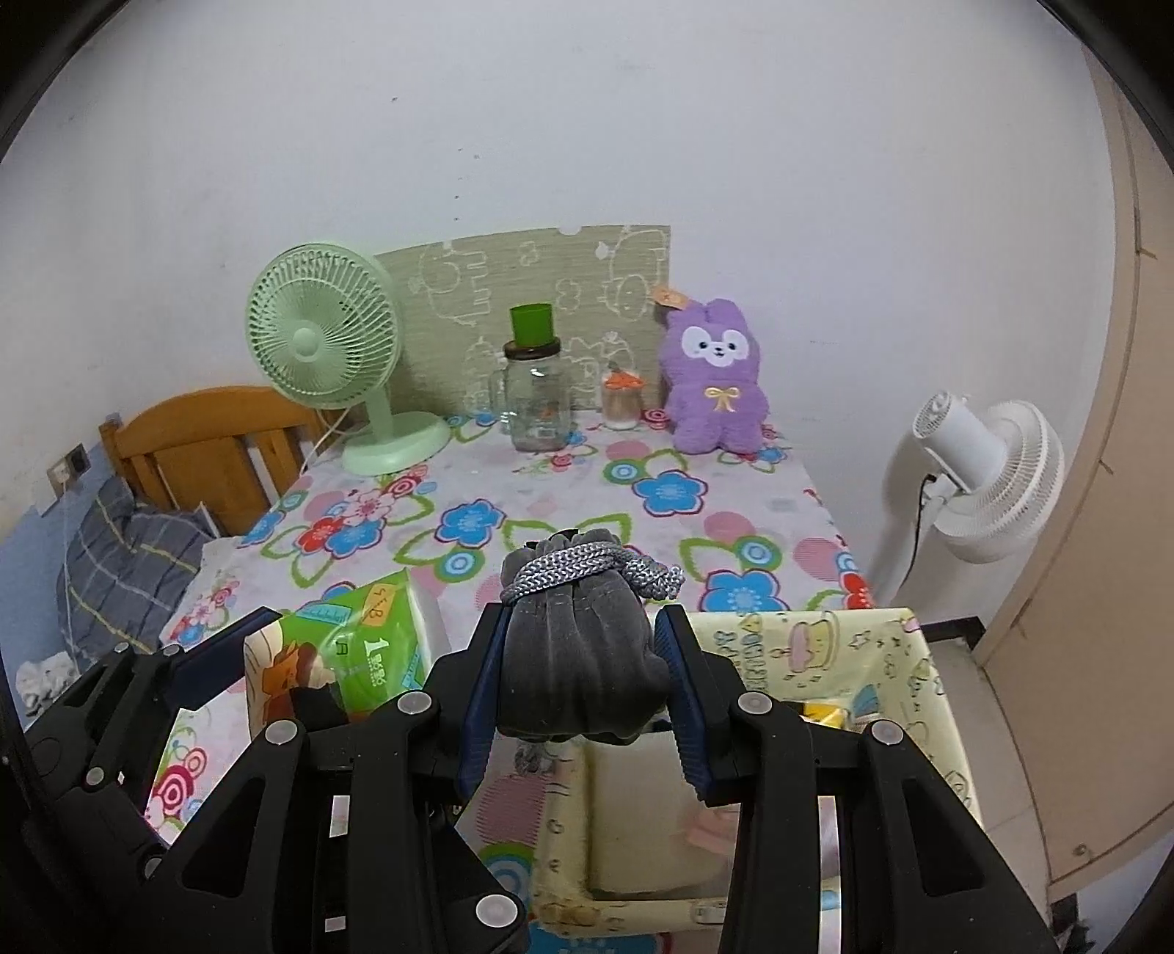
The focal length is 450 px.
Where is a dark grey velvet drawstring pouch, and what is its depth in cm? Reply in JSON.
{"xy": [579, 660], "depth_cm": 9.9}
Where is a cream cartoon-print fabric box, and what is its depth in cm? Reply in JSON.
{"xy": [932, 682], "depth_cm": 16.9}
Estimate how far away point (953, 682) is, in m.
0.912
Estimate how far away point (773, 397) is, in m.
0.668
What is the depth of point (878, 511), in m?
0.772
